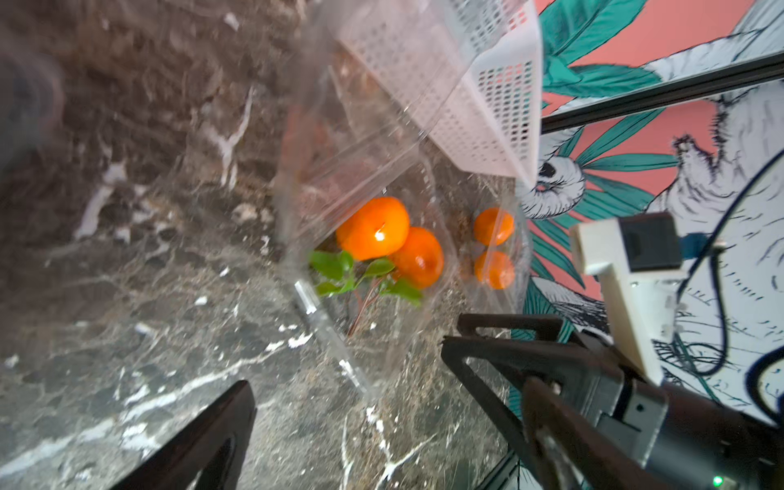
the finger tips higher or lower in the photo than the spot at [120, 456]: higher
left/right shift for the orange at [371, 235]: left 1.0 centimeters
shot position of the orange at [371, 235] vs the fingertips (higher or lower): higher
